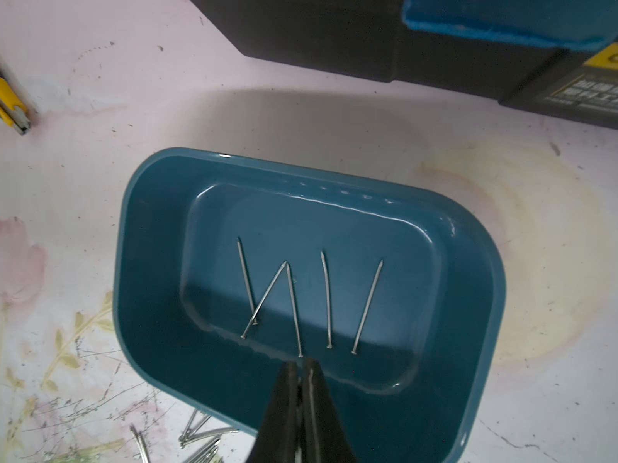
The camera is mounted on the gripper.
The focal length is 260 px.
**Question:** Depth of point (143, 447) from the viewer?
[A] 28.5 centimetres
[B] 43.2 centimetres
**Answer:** [A] 28.5 centimetres

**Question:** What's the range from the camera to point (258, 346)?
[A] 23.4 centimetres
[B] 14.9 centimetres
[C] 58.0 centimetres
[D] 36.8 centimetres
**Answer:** [A] 23.4 centimetres

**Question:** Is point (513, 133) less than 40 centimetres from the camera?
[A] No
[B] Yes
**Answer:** [B] Yes

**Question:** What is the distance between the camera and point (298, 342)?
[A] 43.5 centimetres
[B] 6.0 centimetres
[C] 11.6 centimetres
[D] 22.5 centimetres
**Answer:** [D] 22.5 centimetres

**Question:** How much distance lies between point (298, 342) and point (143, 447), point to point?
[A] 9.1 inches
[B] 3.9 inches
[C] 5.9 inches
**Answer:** [A] 9.1 inches

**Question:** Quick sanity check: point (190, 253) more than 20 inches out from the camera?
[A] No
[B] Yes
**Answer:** [A] No

